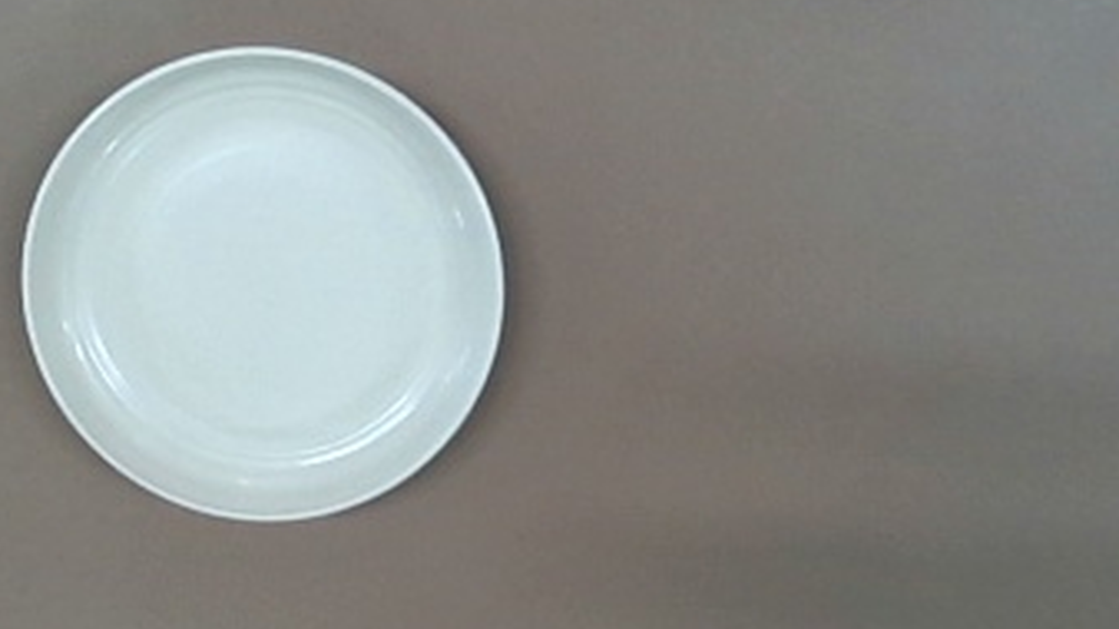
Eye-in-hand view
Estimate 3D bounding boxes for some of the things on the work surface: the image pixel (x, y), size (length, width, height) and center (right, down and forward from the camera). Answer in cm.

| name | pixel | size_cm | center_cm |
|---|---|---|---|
| white plate | [259, 283] | [19.3, 19.3, 1.9] | [-12.4, -1.1, 53.1] |

